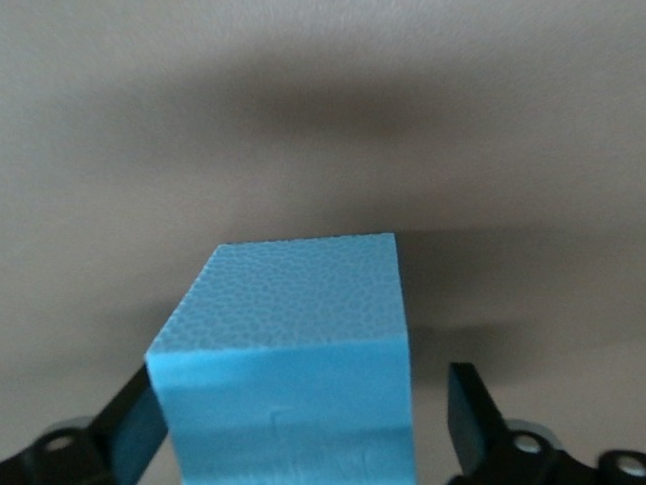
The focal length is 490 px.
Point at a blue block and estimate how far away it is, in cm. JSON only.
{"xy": [278, 365], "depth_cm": 10.9}
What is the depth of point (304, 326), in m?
0.115
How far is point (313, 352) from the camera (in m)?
0.108
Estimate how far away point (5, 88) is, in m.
0.144
